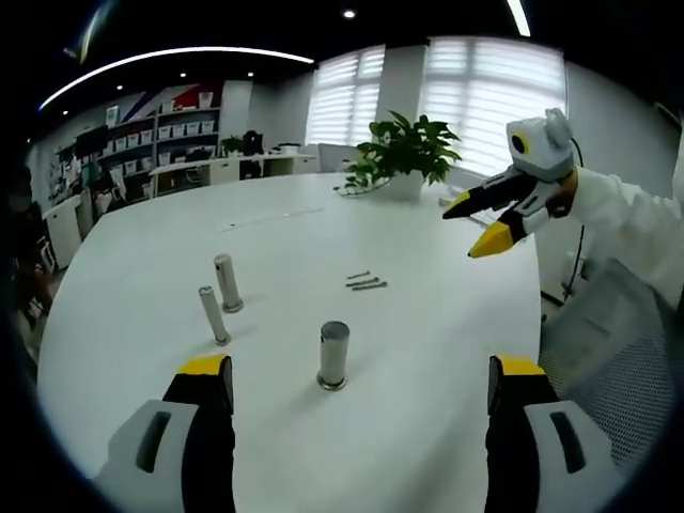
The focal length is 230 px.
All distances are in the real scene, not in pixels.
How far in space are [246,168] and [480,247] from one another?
3952 mm

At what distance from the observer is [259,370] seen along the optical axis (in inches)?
6.77

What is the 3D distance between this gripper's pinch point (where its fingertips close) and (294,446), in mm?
89

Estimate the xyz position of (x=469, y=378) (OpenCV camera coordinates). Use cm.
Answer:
(11.4, 11.8, 18.5)

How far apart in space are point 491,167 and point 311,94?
3.530 meters

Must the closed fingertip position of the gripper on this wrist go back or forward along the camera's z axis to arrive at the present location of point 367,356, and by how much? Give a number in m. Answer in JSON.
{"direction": "forward", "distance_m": 0.091}

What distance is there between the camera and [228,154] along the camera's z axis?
2.588m

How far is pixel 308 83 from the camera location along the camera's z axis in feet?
11.276

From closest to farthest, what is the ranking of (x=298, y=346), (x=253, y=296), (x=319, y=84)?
1. (x=298, y=346)
2. (x=253, y=296)
3. (x=319, y=84)

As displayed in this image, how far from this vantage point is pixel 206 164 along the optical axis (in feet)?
7.055

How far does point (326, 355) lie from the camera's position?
5.90 inches

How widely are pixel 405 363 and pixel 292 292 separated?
163 mm

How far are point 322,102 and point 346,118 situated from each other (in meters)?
0.816

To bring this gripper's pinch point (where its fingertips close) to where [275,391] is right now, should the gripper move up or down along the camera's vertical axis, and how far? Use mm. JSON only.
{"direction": "down", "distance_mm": 50}

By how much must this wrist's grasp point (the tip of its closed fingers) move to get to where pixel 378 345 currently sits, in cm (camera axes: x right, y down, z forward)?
(2.0, 2.8, 10.5)

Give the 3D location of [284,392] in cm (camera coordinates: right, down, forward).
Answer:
(-5.9, 10.9, 15.9)

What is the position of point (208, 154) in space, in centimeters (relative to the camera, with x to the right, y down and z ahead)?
(-224.3, -162.2, 264.0)

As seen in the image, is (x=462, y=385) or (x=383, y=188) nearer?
(x=462, y=385)

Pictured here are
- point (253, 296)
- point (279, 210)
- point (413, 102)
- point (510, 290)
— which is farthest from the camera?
point (413, 102)

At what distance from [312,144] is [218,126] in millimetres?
2291

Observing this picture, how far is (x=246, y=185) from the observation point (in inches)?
33.17

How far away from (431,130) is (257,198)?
682 millimetres

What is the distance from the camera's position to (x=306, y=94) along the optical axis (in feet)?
11.609

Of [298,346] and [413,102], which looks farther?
[413,102]

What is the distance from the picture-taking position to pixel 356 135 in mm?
3023

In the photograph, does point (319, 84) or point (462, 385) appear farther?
point (319, 84)

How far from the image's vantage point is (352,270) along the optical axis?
0.343 m
